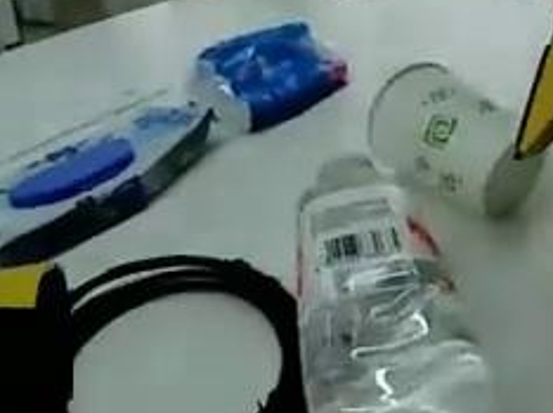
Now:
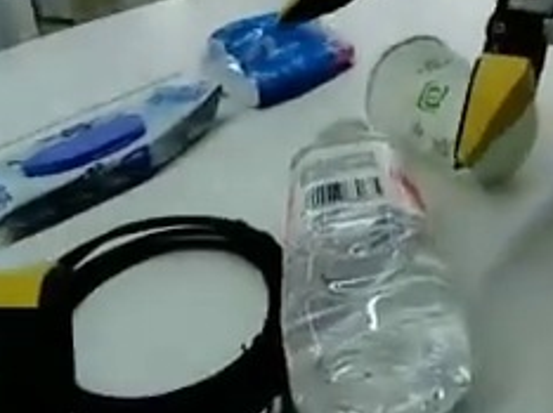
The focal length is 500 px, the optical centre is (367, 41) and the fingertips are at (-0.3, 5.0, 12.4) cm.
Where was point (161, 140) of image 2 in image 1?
[153, 170]
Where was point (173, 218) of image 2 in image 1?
[169, 258]
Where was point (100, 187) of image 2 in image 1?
[91, 221]
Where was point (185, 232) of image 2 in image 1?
[182, 274]
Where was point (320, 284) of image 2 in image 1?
[340, 343]
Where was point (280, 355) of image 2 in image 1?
[295, 410]
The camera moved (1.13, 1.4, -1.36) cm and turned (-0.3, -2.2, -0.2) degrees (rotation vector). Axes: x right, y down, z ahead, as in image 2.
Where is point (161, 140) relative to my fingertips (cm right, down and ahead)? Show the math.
In image 1: (153, 170)
Lens distortion: too large to triangulate
Depth by eye: about 32.0 cm
Right of the camera: about -14.2 cm
Down from the camera: about 6.9 cm
Offset = (right, down, depth) - fingertips = (-14.2, 6.9, 32.0) - (-0.3, 5.0, 12.4) = (-13.9, 1.9, 19.6) cm
Between the fingers? no
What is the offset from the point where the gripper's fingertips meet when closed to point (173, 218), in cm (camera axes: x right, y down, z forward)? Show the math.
In image 1: (169, 258)
Lens distortion: too large to triangulate
Depth by eye: about 23.3 cm
Right of the camera: about -10.0 cm
Down from the camera: about 9.2 cm
Offset = (right, down, depth) - fingertips = (-10.0, 9.2, 23.3) - (-0.3, 5.0, 12.4) = (-9.7, 4.2, 10.9) cm
Between the fingers? no
